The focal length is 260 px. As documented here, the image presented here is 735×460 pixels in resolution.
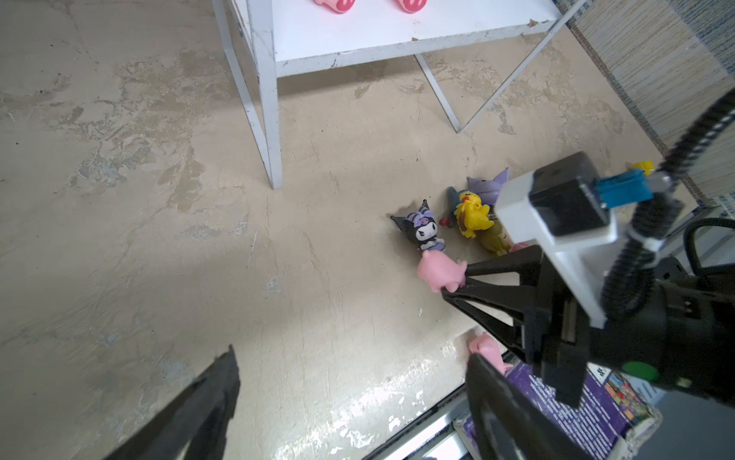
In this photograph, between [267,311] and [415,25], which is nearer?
[415,25]

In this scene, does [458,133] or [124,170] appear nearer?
[124,170]

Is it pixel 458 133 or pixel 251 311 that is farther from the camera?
pixel 458 133

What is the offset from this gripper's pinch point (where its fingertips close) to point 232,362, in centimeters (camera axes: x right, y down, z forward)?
(-4.2, -0.4, -0.2)

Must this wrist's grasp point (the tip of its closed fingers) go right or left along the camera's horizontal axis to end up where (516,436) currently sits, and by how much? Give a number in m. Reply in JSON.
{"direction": "right", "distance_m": 0.043}

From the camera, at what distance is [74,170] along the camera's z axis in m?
0.267

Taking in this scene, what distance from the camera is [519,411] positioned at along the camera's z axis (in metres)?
0.065

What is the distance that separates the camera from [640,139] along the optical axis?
48.8 centimetres

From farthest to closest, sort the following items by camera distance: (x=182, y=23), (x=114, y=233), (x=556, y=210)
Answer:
1. (x=182, y=23)
2. (x=114, y=233)
3. (x=556, y=210)

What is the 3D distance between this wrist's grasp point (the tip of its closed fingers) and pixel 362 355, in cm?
19.6

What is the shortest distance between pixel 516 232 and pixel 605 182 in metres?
0.046

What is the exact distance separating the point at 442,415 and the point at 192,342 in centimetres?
26.3

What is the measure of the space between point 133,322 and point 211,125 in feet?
0.699

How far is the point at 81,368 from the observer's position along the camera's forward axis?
22.2 cm

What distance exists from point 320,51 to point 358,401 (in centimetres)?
28.8

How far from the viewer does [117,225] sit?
0.260 metres

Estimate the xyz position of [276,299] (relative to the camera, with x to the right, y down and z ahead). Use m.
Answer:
(-0.081, 0.076, 0.271)

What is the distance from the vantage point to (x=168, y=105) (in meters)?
0.309

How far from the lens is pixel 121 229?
26.0 centimetres

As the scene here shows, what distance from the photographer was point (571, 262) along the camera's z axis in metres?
0.146

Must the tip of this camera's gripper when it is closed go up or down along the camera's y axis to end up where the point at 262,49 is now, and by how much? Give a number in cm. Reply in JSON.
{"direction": "up", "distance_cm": 14.1}

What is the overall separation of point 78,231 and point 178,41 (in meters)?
0.249

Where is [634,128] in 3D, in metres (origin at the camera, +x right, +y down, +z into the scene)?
(0.545, -0.167, 0.496)

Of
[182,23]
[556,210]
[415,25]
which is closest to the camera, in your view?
[556,210]

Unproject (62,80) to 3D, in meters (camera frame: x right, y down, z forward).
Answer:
(-0.330, -0.151, 0.292)

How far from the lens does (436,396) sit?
0.903 ft

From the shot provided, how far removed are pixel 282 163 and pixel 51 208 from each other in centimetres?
22.6
